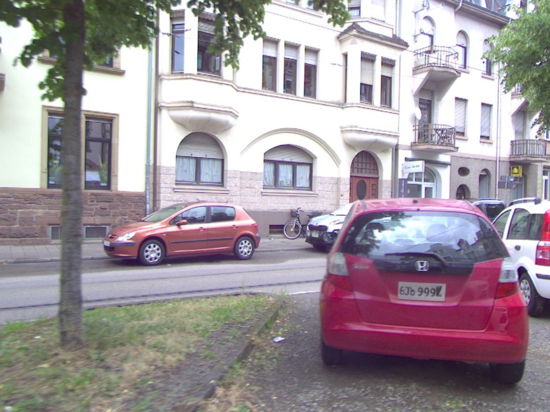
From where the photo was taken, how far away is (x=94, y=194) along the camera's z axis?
13.6 meters

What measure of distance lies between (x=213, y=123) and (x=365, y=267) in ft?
41.8

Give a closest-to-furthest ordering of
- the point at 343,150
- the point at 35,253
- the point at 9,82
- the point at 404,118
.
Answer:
the point at 35,253 < the point at 9,82 < the point at 343,150 < the point at 404,118

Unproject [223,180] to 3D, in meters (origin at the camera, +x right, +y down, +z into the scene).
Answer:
(-1.89, -0.91, 16.23)

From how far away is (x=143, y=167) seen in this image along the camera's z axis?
48.3 ft

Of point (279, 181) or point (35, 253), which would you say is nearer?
point (35, 253)

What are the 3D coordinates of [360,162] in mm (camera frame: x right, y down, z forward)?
(3796, -1878, 20220)

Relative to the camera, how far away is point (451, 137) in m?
23.5

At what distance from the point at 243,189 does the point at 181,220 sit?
600 centimetres

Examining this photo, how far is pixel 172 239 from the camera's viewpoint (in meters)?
10.8

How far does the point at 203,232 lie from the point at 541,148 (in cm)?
2291

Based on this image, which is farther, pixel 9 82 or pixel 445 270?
pixel 9 82

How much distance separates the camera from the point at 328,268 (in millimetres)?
3922

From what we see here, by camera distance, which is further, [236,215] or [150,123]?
[150,123]

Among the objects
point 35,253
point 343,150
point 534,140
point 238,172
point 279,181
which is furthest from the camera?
point 534,140

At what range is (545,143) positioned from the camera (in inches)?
1133

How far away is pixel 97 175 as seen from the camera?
46.7ft

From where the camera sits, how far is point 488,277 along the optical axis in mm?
3498

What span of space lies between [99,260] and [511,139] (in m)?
23.7

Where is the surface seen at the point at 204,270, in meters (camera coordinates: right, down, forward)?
(-1.44, 1.27, 9.03)

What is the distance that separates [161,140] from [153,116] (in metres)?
0.80

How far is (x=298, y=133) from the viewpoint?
18141mm

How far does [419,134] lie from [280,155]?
283 inches
